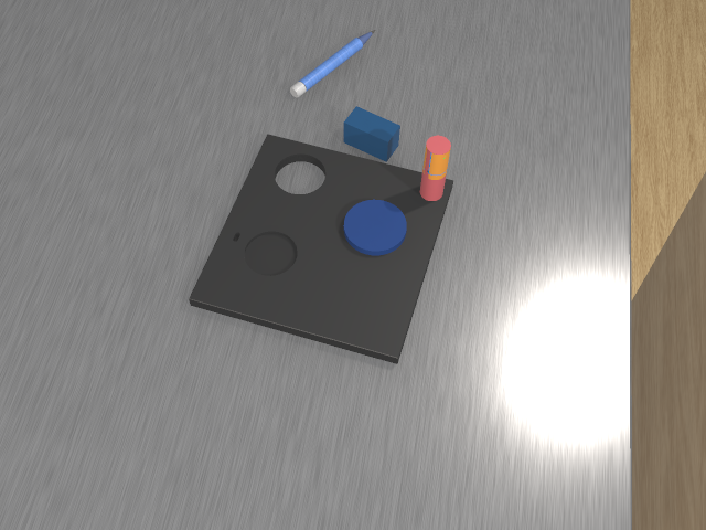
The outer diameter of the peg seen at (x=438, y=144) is 0.021 metres.
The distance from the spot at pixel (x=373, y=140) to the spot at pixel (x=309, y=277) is 0.152 metres.
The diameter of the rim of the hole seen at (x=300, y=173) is 0.047 metres.
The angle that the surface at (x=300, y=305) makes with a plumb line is 90°.
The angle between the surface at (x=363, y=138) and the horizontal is 89°.
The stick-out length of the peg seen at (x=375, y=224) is 0.007 metres.
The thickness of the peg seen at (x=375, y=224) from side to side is 0.054 metres.
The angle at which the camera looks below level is 58°.
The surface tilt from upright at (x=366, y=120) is 90°.
